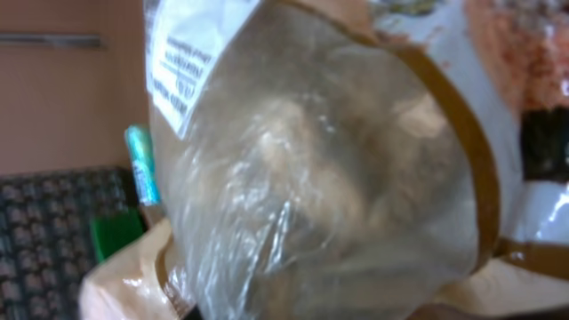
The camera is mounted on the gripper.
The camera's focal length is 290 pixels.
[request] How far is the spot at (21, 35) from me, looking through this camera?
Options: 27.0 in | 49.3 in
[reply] 27.0 in
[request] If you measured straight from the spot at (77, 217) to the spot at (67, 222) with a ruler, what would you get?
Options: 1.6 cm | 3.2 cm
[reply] 1.6 cm
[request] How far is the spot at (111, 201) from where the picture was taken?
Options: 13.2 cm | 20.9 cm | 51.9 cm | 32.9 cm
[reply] 51.9 cm
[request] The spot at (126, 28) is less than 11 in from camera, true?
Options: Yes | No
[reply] No
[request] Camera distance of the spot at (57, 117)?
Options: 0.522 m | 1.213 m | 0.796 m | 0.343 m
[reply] 0.796 m
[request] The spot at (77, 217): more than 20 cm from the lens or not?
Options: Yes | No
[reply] Yes
